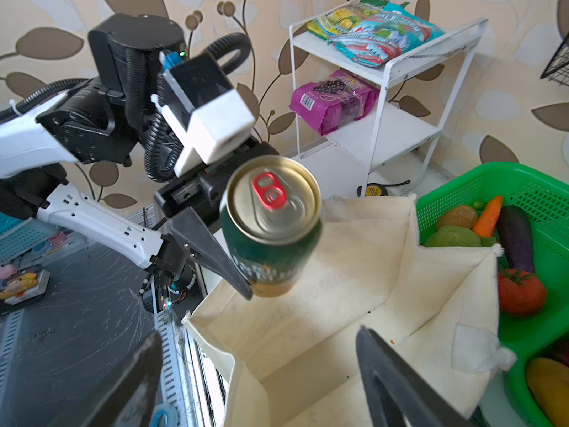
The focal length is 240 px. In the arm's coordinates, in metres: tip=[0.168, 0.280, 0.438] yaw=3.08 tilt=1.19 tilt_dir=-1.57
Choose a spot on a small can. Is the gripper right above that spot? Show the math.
Small can: pixel (271, 205)
Going straight down, the gripper lands at: (297, 410)
Error right in the image ≈ 0.009 m (measured in the arm's xy plane; from this camera angle, the point appears left of the landing spot)
Error up in the image ≈ 0.065 m
Image right, in the arm's axes = (cos(yaw), sin(yaw)) = (cos(3.08), sin(3.08)) = (-0.998, 0.062)
Image up, in the arm's axes = (-sin(yaw), cos(yaw)) = (-0.062, -0.998)
Move = error right · image right + error up · image up = 0.009 · (-0.998, 0.062) + 0.065 · (-0.062, -0.998) = (-0.013, -0.064) m
Target = tip + move = (0.168, 0.280) + (-0.013, -0.064) = (0.155, 0.216) m
Distance to move = √((-0.013)² + (-0.064)²) = 0.065 m
Lined up (within 0.02 m)? 0.065 ≥ 0.02, so no
